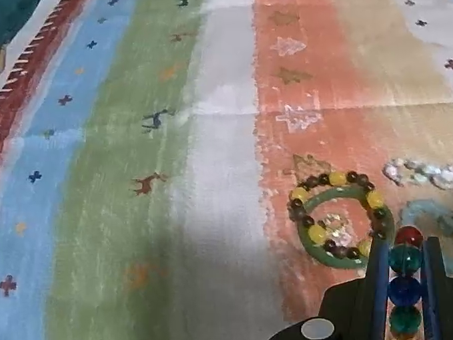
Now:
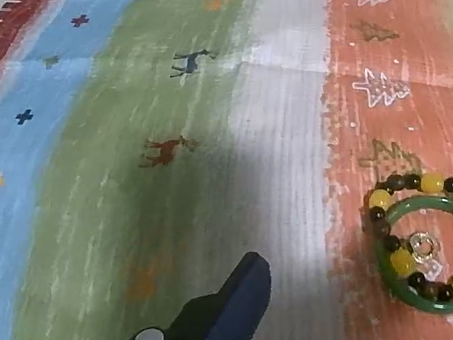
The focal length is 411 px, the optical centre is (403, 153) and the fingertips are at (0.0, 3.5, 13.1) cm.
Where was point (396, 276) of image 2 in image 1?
[314, 245]
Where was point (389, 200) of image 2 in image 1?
[306, 194]
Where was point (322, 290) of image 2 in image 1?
[262, 262]
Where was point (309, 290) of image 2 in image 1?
[253, 263]
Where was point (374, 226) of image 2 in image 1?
[295, 212]
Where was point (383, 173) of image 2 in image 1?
[303, 177]
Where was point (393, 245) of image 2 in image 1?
[309, 223]
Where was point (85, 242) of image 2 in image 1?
[94, 256]
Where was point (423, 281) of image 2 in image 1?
[335, 246]
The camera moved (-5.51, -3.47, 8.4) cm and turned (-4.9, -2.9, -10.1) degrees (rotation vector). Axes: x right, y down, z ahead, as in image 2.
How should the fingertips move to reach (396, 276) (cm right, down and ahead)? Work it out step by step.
Match in image 1: (314, 245)
Lens distortion: small
With the camera's turn undone = (314, 245) rotated by (4.9, 2.9, 10.1) degrees = (325, 193)
Disparity in y = 193 − 276 = -83 px
Pixels from centre = 193 − 153 = 40 px
Depth = (focal length × move down − pixels from centre × move ahead) ÷ disparity = (411 × (-3.47) − 40 × 8.4) ÷ (-83) = (-1426.17 − 336) ÷ (-83) = -1762.17 ÷ (-83) = 21.2 cm
Right of the camera ≈ -0.4 cm
Down from the camera ≈ 6.6 cm
Offset = (right, down, depth) − fingertips = (-0.4, 6.6, 21.2) − (0.0, 3.5, 13.1) = (-0.4, 3.1, 8.1) cm
Is that point where the fingertips would close? no
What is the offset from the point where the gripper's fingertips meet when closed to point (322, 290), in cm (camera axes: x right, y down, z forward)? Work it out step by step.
Match in image 1: (262, 262)
Lens distortion: large, but it mostly cancels out here
With the camera's turn undone = (262, 262) rotated by (4.9, 2.9, 10.1) degrees = (274, 200)
Disparity in y = 200 − 290 = -90 px
Pixels from centre = 200 − 153 = 47 px
Depth = (focal length × move down − pixels from centre × move ahead) ÷ disparity = (411 × (-3.47) − 47 × 8.4) ÷ (-90) = (-1426.17 − 394.8) ÷ (-90) = -1820.97 ÷ (-90) = 20.2 cm
Right of the camera ≈ -4.2 cm
Down from the camera ≈ 7.1 cm
Offset = (right, down, depth) − fingertips = (-4.2, 7.1, 20.2) − (0.0, 3.5, 13.1) = (-4.2, 3.6, 7.1) cm
Is that point where the fingertips would close? no
